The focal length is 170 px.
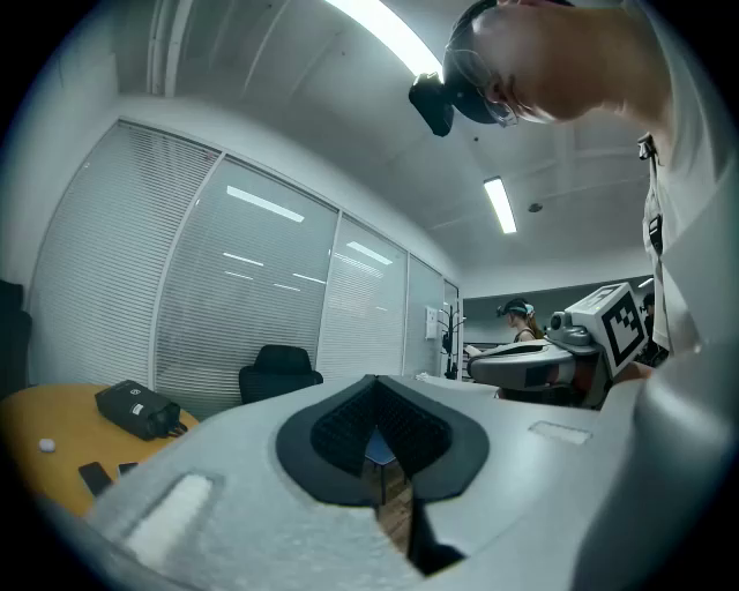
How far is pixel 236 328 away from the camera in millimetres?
908

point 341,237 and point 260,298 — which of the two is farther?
point 341,237

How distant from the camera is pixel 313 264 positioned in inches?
52.09

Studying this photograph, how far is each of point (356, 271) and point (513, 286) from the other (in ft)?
10.12

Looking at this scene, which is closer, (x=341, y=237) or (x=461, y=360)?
(x=341, y=237)

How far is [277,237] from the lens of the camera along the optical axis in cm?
114.7

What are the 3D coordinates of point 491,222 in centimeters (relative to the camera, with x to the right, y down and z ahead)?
(207.7, -123.6, 253.9)

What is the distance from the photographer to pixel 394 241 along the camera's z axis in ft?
6.58

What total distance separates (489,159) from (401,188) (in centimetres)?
125.9

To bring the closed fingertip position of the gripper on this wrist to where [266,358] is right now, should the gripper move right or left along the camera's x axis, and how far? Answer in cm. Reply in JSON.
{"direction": "left", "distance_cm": 63.8}

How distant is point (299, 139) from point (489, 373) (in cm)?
205.9

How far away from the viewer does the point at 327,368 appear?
1.29 m

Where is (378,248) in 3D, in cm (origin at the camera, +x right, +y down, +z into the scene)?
(7.6, -48.1, 182.7)

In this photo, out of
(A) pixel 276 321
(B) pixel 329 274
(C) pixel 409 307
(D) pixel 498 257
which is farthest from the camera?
(D) pixel 498 257

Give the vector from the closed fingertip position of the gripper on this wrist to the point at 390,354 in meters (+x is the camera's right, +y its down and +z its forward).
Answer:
(0.203, 0.602, 1.678)

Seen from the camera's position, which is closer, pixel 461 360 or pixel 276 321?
pixel 276 321

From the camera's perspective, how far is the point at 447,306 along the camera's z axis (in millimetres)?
2890

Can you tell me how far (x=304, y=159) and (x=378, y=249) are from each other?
1.14 metres

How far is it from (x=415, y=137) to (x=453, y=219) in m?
1.59

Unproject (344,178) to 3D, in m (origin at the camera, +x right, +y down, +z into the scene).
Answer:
(-0.271, -1.190, 1.594)

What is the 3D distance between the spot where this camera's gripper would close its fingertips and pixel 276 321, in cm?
118.4

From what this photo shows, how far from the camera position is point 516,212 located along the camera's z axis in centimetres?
226.4

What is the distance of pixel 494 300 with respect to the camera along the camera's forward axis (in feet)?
10.27

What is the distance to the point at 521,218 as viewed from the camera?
2326 mm

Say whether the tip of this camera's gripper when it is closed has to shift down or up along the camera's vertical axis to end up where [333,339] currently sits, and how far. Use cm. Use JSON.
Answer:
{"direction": "down", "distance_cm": 32.1}

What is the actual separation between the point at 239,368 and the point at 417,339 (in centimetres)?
189.3

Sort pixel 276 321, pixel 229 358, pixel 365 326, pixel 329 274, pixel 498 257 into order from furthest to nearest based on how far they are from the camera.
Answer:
pixel 498 257 > pixel 365 326 > pixel 329 274 > pixel 276 321 > pixel 229 358
